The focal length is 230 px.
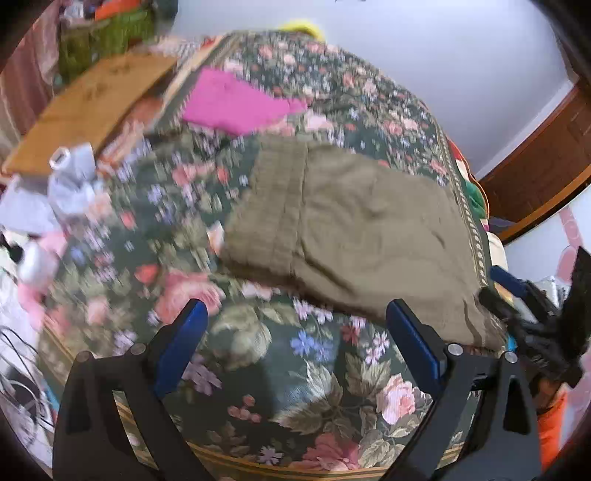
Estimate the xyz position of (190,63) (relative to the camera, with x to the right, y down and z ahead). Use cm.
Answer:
(-28.3, -47.0, 42.3)

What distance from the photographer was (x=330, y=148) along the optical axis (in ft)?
0.845

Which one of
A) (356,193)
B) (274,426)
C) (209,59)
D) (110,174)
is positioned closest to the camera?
(274,426)

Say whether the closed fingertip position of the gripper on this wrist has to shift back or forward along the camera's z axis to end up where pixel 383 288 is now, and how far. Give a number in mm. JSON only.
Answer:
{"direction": "forward", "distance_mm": 26}

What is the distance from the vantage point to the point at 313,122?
339 millimetres

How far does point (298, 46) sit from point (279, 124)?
0.463 metres

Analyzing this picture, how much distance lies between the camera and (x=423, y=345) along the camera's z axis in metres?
0.071

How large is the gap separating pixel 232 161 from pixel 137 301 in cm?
19.1

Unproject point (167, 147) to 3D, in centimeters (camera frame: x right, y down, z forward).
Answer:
(-18.8, -13.3, 27.3)

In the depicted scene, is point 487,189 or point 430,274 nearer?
point 430,274

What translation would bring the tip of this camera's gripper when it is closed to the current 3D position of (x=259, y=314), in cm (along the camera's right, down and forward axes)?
(-2.5, 1.7, 1.7)

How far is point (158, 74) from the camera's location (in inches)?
15.80

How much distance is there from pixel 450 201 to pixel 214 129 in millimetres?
468

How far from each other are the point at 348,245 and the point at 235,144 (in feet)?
0.677

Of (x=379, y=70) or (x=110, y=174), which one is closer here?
(x=110, y=174)

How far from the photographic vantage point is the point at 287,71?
19.86 inches

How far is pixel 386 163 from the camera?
357mm

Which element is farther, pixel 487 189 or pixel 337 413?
pixel 487 189

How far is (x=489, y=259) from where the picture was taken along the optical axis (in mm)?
337

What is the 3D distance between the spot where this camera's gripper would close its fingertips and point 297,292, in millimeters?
36

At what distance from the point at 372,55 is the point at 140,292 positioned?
1664mm

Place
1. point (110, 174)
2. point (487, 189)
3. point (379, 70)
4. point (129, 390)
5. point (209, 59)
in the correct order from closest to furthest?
1. point (129, 390)
2. point (110, 174)
3. point (209, 59)
4. point (379, 70)
5. point (487, 189)

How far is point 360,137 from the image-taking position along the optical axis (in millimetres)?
348

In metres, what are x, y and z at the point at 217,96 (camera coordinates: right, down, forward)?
(-0.152, -0.275, 0.358)

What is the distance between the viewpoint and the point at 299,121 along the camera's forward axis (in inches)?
13.19

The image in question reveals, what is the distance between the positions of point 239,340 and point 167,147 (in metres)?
0.286

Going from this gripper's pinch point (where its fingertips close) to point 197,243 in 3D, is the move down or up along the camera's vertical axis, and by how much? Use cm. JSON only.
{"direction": "up", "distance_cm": 3.1}
